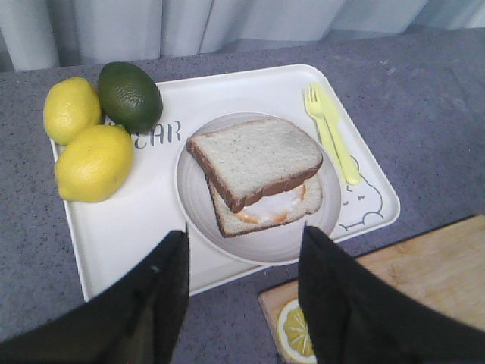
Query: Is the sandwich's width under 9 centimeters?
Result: nope
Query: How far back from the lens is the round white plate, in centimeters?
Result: ~41.6 centimeters
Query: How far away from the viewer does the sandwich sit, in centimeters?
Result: ~40.8 centimeters
